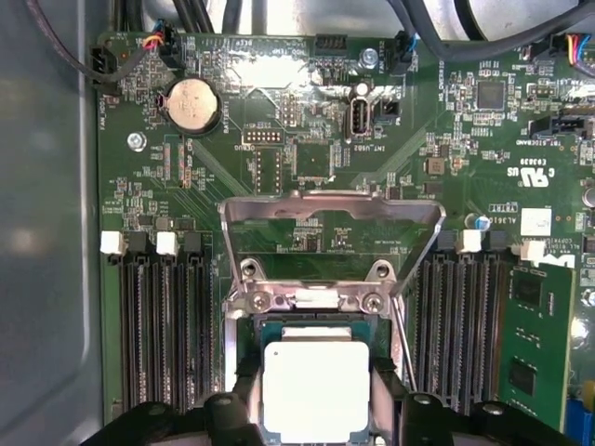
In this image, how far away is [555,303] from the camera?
0.129 meters

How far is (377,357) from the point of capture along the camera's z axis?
155 mm

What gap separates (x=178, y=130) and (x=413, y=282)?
0.117 m

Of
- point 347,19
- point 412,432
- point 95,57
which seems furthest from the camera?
point 347,19

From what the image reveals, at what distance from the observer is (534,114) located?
0.154 meters

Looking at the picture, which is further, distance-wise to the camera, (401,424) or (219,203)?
(219,203)

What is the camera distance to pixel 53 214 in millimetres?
128

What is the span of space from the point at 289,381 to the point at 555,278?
0.349 feet

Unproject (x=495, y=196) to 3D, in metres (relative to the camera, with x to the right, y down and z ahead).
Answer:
(0.085, -0.013, 0.156)

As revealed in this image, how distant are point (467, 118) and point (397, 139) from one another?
3.1 centimetres

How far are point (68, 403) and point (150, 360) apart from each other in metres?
0.031

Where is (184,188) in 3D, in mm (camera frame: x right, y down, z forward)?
(-46, -16, 153)

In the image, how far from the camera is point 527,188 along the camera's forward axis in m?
0.156

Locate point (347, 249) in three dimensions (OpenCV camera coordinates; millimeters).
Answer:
(22, 9, 156)

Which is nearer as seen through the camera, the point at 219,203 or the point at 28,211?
the point at 28,211

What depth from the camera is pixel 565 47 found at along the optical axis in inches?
5.44

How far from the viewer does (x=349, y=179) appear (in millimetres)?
154

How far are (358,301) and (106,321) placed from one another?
10.5cm

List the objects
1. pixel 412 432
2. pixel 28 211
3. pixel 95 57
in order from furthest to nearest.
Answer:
pixel 95 57
pixel 28 211
pixel 412 432

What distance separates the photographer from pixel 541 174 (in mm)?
156

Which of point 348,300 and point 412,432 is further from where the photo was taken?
point 348,300

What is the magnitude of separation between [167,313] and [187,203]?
1.84 inches

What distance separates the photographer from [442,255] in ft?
0.487
